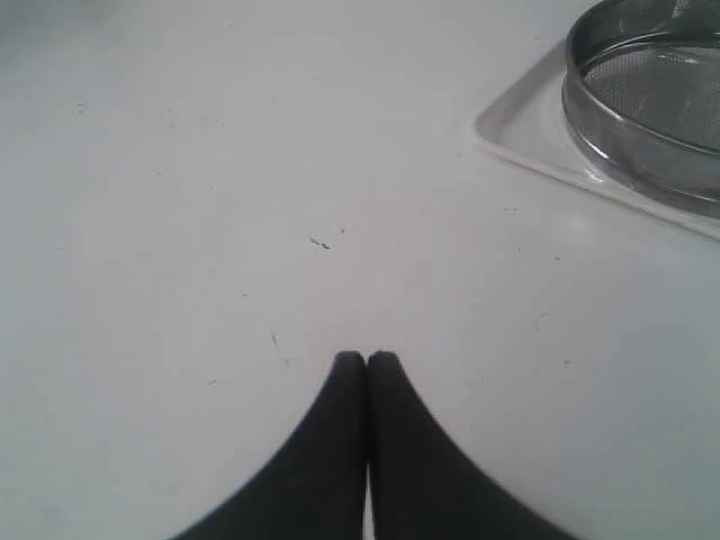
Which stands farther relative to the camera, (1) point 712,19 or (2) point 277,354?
(1) point 712,19

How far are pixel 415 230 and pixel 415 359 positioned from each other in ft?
0.294

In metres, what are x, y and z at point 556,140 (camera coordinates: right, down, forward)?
(0.134, -0.071, 0.377)

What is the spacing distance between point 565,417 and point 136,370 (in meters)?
0.195

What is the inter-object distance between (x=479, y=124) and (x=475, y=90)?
5.2 centimetres

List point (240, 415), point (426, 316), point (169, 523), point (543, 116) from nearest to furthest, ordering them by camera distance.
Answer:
point (169, 523) → point (240, 415) → point (426, 316) → point (543, 116)

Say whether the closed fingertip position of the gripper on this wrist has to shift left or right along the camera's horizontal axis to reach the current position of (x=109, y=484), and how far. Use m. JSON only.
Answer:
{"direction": "left", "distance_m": 0.102}

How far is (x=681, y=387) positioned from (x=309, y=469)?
0.739 ft

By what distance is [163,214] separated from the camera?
346mm

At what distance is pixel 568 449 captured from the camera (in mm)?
225

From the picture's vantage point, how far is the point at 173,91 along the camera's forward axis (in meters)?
0.459

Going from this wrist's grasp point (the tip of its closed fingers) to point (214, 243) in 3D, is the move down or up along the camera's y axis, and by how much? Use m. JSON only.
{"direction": "up", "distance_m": 0.033}

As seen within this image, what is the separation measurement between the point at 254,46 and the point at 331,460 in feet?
1.608

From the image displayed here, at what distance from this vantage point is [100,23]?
578mm

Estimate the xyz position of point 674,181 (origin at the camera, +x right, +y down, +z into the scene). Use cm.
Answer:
(17.5, -3.5, 30.9)

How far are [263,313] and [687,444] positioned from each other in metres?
0.195

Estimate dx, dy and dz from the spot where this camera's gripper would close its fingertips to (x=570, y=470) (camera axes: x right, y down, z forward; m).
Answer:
(0.082, 0.056, 0.099)

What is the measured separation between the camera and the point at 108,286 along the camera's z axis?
304 millimetres

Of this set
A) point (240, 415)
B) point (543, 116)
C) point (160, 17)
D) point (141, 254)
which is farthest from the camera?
point (160, 17)

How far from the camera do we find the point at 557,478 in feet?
0.710

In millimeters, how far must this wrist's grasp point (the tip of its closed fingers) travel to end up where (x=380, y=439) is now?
36

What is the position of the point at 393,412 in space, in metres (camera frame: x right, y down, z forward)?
(0.006, 0.027, 0.090)

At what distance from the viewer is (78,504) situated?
0.724 ft

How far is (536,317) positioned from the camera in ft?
0.897

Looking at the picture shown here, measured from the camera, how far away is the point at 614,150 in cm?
33.0

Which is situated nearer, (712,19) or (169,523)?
(169,523)

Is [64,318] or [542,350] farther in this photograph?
[64,318]
